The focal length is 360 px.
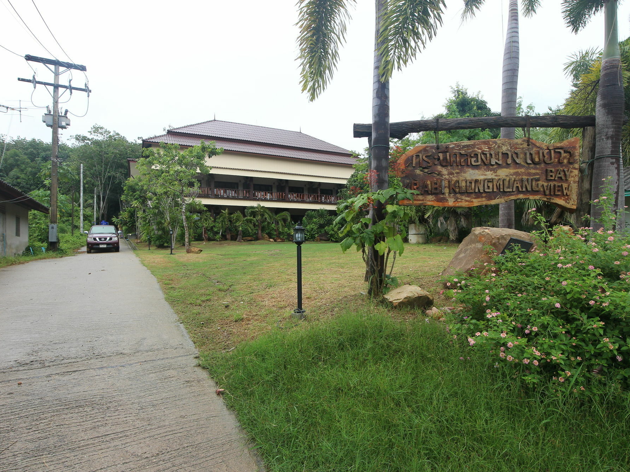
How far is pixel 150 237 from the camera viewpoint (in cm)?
2241

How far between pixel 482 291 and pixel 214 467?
8.00ft

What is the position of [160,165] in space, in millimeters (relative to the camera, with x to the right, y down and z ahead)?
(-7881, -3609, 18298)

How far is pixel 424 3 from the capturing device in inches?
174

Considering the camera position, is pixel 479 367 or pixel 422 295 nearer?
pixel 479 367

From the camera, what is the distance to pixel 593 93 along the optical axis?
27.1ft

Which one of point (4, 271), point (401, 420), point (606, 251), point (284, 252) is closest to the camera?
point (401, 420)

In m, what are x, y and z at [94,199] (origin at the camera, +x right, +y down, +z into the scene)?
(-28.14, -4.66, 46.02)

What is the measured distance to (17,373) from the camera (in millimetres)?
3277

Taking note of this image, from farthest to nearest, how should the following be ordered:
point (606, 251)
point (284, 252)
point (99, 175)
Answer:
1. point (99, 175)
2. point (284, 252)
3. point (606, 251)

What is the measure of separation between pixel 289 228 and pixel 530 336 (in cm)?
2490

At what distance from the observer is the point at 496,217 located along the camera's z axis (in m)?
18.7

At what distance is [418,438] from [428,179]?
3.58 meters

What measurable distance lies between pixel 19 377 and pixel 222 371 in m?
1.77

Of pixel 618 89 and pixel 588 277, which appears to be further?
pixel 618 89

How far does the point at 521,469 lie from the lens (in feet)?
6.14

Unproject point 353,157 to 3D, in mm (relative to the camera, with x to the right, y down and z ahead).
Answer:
(2965, -6020, 27290)

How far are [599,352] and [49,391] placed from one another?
410 centimetres

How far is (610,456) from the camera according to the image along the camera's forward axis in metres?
1.94

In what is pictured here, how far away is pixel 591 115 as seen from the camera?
4.87m

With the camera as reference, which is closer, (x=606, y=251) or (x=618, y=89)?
(x=606, y=251)

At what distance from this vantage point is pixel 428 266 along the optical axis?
8.41 metres

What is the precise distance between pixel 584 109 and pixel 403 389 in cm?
791
